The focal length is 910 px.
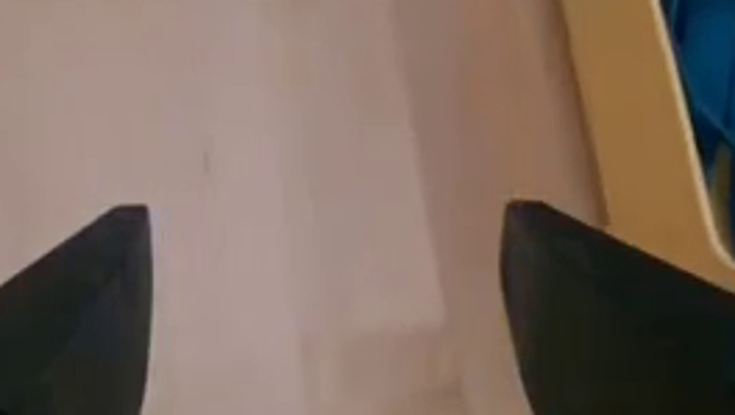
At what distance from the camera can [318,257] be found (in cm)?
26.1

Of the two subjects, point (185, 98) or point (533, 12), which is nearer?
point (185, 98)

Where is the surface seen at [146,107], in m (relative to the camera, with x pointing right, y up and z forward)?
(-0.063, 0.028, 0.249)

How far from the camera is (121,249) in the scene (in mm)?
89

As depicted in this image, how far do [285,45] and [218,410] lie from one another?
0.356ft

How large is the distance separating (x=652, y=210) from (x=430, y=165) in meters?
0.065

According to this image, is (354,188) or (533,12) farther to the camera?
(533,12)

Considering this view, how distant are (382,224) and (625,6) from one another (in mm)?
99

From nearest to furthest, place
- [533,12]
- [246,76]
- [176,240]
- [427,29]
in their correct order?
1. [176,240]
2. [246,76]
3. [427,29]
4. [533,12]

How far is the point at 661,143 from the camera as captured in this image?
0.274 metres

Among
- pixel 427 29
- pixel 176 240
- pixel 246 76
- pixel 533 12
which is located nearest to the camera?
pixel 176 240

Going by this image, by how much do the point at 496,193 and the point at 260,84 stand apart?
0.083 metres

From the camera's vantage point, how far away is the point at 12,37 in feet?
0.772

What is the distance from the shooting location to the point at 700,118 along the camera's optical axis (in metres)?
0.309

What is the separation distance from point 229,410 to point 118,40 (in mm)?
106

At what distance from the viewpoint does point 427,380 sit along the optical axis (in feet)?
0.876

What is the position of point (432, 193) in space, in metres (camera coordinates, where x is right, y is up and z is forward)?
(0.019, 0.005, 0.283)

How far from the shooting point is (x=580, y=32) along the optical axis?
308 mm

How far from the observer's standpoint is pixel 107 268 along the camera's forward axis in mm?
84

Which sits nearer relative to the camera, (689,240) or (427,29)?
(689,240)

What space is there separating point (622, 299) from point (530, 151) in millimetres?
224

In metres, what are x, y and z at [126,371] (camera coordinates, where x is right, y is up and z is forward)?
(-0.025, -0.017, 0.091)

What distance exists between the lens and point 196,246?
9.67 inches
